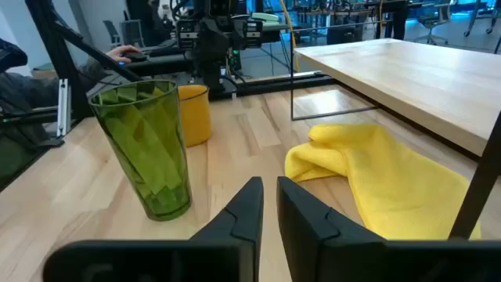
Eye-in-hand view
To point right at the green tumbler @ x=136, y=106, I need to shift 11.5cm to the left and 0.4cm up.
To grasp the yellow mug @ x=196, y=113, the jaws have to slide left.
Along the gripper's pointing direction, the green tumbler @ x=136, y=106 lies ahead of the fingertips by 13.7cm.
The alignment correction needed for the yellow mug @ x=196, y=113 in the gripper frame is 10.6cm to the left and 5.5cm down.
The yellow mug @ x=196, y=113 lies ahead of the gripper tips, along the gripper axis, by 35.1cm.
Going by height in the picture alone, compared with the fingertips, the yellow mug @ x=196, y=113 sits higher.
